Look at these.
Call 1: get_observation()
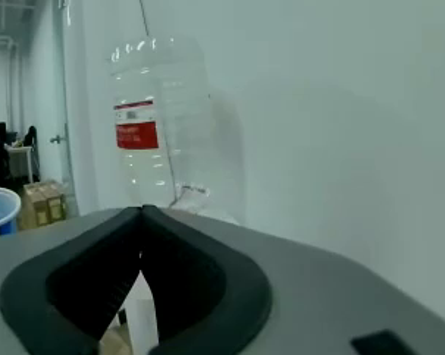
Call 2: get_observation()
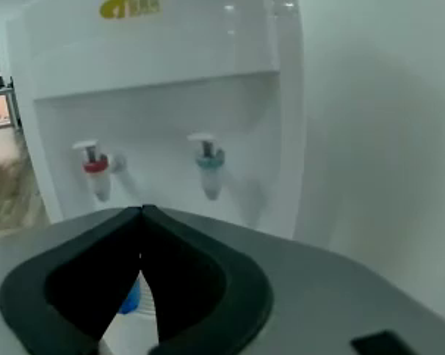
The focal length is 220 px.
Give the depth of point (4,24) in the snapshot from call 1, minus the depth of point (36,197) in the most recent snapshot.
558 millimetres

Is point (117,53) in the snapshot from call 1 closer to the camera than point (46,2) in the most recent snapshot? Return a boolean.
false

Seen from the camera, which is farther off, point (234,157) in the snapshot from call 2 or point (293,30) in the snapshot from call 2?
point (234,157) in the snapshot from call 2

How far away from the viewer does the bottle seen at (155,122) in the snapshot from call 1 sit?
416 millimetres

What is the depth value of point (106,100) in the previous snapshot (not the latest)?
853 millimetres

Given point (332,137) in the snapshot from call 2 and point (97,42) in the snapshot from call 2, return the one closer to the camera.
point (97,42) in the snapshot from call 2

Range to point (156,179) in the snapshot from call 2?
255 millimetres

